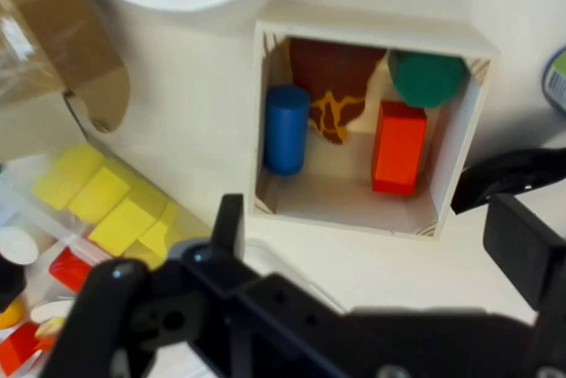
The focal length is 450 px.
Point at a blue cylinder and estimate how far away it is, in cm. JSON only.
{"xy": [285, 130], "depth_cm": 29.4}
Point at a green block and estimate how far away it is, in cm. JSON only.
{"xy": [428, 79], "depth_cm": 26.8}
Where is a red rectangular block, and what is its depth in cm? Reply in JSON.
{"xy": [399, 146], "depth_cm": 29.8}
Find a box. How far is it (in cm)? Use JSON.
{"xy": [340, 220], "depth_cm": 30.1}
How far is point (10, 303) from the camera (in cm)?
39.7
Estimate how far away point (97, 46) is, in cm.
27.4
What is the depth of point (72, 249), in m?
0.36
